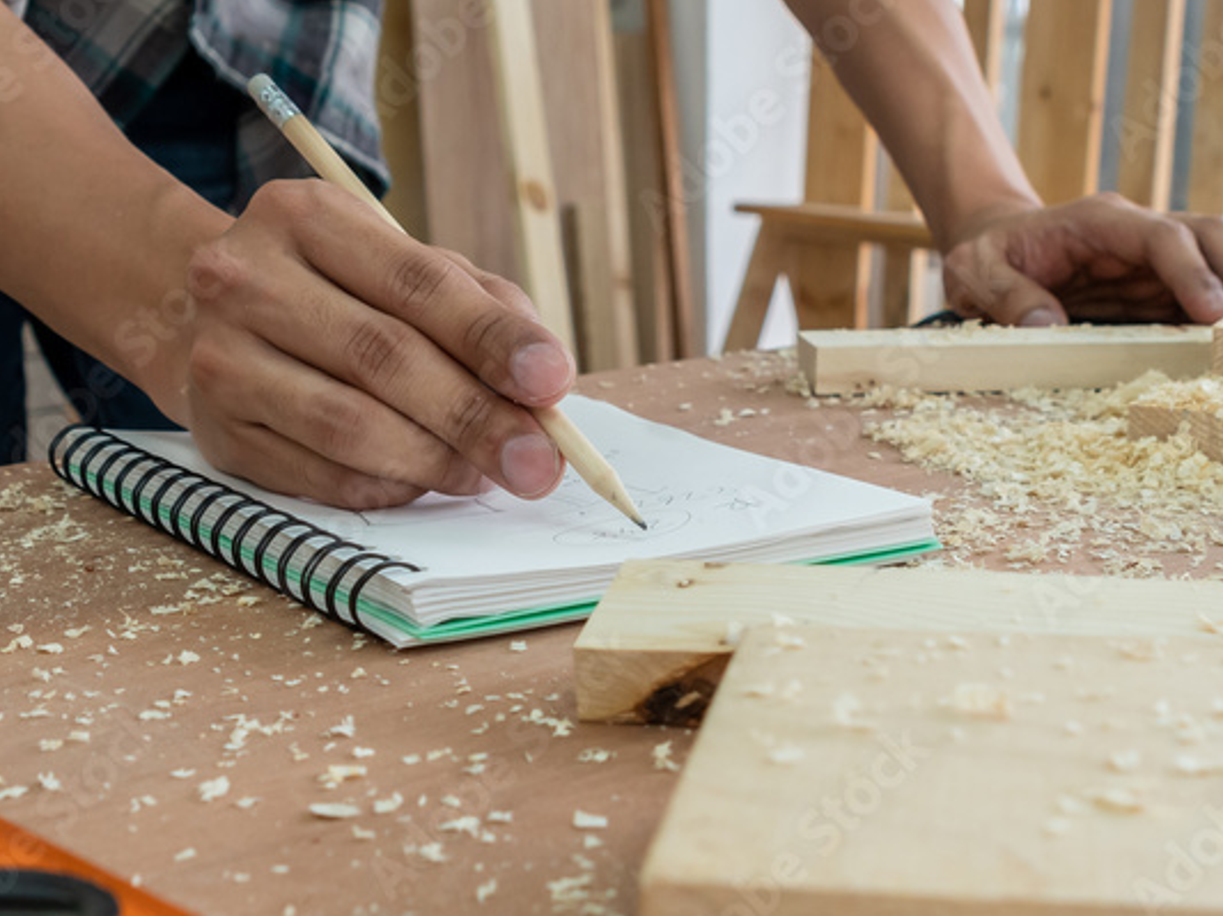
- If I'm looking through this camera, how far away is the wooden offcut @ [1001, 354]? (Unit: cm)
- 71.9 centimeters.
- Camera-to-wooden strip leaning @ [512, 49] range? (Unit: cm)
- 144.2 centimeters.
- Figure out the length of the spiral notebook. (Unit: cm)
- 21.2 centimeters.
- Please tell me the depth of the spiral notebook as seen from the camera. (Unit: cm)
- 53.9 centimeters.
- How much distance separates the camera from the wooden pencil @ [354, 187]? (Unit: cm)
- 58.0 centimeters.
